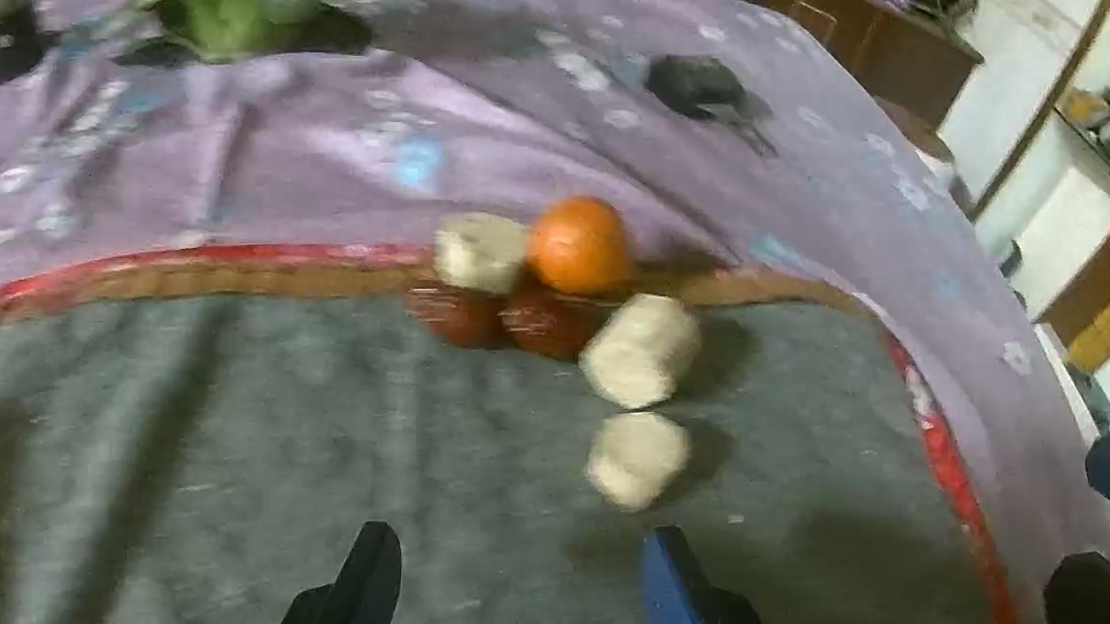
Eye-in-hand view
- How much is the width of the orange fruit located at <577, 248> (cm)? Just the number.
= 3.3
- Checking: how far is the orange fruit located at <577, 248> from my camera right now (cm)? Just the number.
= 18.6
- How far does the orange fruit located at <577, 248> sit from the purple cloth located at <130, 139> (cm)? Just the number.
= 24.6
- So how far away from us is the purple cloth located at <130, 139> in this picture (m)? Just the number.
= 0.243
